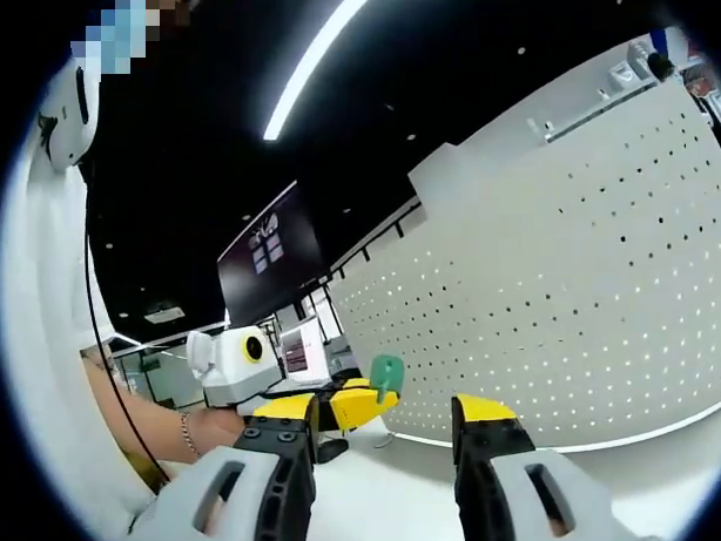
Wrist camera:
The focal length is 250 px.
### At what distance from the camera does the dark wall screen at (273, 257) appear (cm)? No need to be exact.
It's about 82 centimetres away.

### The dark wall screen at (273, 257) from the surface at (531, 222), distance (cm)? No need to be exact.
About 77 centimetres.

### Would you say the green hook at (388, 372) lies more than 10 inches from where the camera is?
No.

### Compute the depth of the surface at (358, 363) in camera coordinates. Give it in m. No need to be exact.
The surface at (358, 363) sits about 0.52 metres away.

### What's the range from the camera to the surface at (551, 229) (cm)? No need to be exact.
19 centimetres or so.

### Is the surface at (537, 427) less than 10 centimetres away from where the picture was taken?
No.

